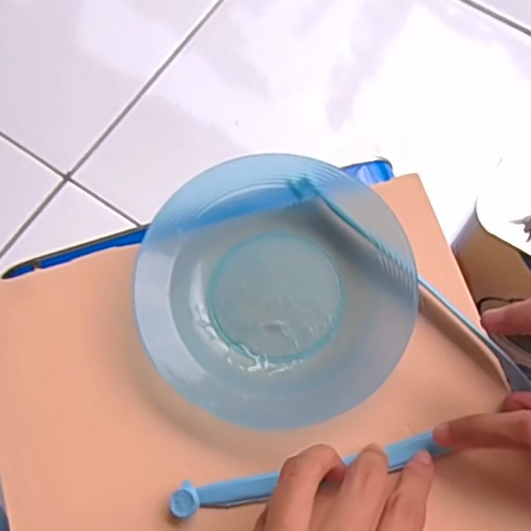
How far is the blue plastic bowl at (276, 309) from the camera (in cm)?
30.0
